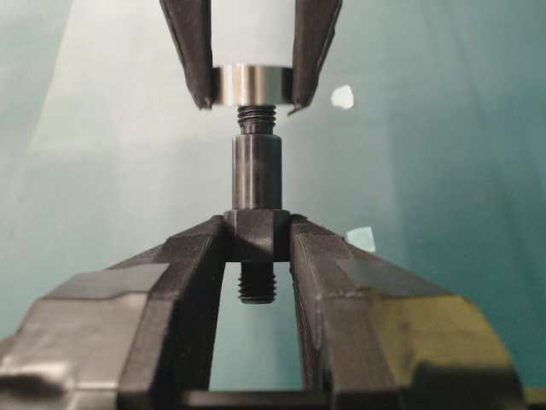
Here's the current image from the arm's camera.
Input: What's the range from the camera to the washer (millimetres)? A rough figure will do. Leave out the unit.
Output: 153
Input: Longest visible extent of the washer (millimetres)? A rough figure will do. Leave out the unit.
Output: 22
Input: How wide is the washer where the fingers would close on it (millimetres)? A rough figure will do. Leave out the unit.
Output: 11
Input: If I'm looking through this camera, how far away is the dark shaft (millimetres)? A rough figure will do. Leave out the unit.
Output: 156
